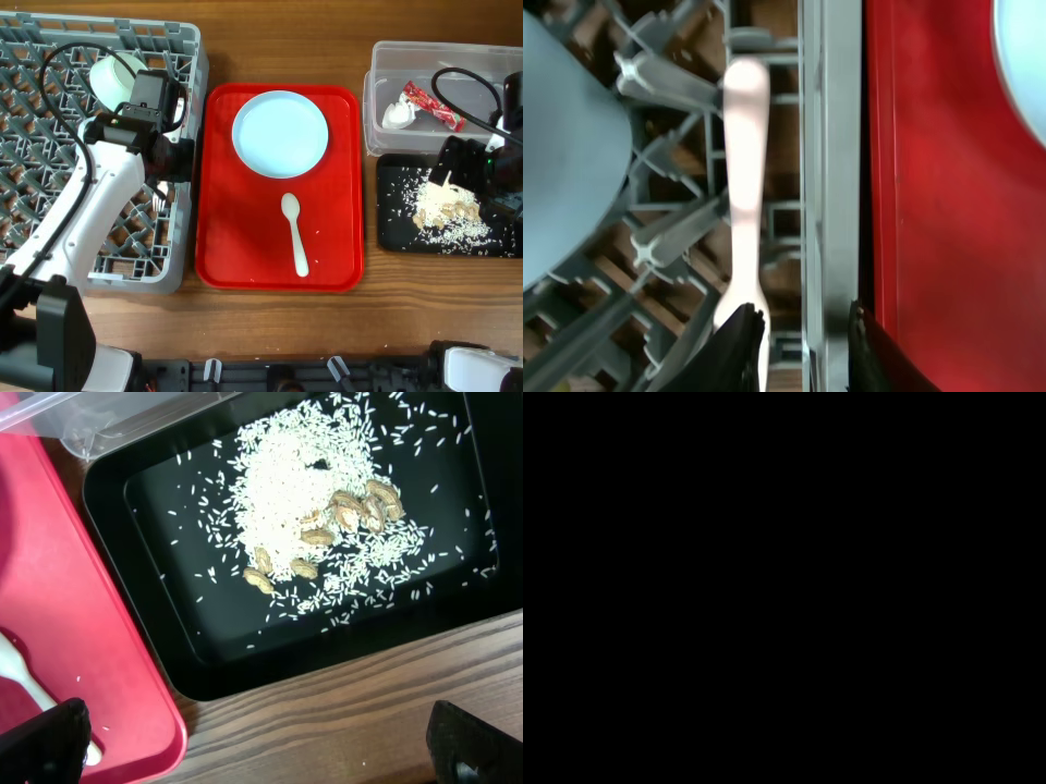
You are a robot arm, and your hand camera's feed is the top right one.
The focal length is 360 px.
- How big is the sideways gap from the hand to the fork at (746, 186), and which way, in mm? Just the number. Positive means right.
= -26
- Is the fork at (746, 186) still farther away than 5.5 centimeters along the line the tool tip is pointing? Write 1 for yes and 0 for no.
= 1
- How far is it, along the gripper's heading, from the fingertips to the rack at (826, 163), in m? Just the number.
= 0.016
